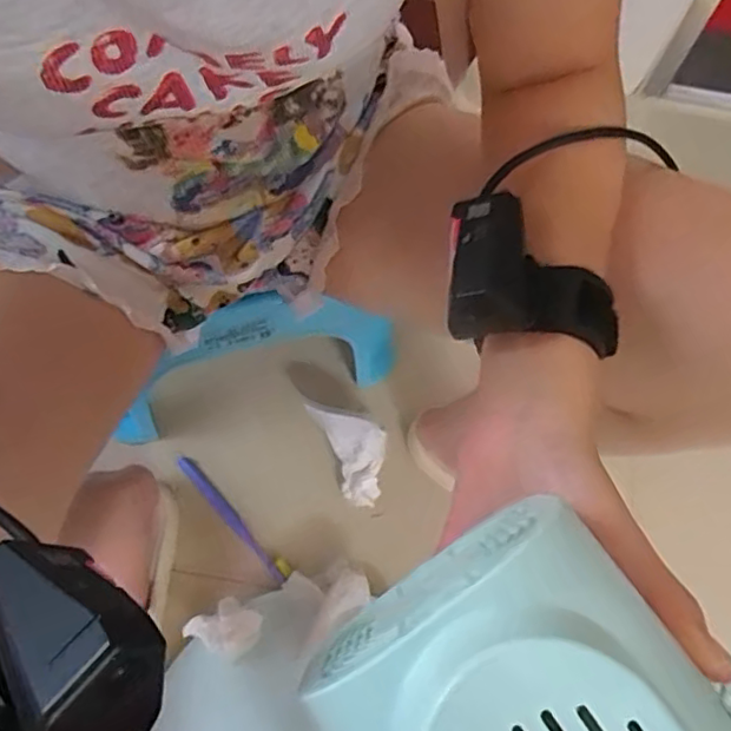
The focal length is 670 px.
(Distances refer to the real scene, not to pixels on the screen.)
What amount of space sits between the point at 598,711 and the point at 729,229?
0.274 m

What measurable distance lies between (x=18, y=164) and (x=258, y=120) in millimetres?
155

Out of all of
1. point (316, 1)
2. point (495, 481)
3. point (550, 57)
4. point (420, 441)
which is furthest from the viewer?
point (420, 441)

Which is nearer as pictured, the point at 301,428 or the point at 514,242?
the point at 514,242

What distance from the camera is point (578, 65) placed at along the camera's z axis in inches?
14.15

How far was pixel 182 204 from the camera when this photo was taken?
42.2 cm

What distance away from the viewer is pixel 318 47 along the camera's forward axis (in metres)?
0.287

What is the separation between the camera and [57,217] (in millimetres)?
438

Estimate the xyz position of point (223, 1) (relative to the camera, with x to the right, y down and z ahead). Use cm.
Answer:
(-4.8, -12.4, 23.0)

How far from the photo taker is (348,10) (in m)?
0.279

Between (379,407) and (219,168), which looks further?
(379,407)

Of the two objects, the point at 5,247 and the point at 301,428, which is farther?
the point at 301,428

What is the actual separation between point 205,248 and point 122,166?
3.01 inches

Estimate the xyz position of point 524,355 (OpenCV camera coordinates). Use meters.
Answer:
(0.072, -0.005, 0.305)

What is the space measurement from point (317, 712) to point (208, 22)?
0.229 metres

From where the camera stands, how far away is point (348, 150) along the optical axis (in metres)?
0.474

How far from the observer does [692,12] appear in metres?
0.855

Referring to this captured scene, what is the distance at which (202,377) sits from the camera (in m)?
0.793

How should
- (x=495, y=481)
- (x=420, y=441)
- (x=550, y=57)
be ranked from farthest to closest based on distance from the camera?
(x=420, y=441), (x=550, y=57), (x=495, y=481)

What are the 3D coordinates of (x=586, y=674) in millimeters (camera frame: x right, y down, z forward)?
(51, 72, 156)

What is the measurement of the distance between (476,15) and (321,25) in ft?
0.335

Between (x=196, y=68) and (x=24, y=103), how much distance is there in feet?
0.242

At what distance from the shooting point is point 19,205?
435 millimetres
